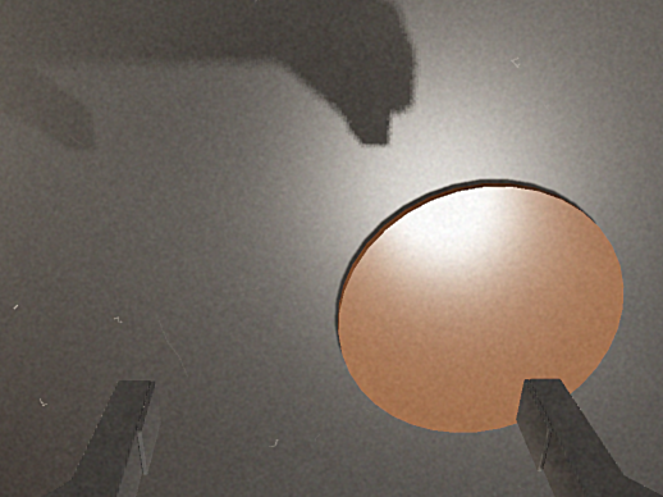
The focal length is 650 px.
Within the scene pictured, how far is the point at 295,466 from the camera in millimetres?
270

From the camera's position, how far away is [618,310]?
24.3 centimetres

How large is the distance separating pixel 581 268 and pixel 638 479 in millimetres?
115

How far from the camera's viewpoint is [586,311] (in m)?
0.242

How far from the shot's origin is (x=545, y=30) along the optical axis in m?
0.200

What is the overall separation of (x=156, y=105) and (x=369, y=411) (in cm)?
14.3

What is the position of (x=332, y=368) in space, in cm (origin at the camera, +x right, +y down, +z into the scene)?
(0.0, 4.6, 25.0)

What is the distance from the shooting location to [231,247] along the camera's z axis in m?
0.224

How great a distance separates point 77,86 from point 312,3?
0.251ft

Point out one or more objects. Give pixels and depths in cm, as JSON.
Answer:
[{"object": "coaster", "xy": [478, 305], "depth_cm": 23.7}]

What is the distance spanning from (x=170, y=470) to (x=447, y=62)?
0.192 meters

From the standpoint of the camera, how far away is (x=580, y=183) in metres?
0.223

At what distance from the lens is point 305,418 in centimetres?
25.9

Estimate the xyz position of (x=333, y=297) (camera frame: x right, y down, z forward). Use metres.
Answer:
(0.001, 0.018, 0.236)

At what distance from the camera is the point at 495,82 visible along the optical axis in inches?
8.10
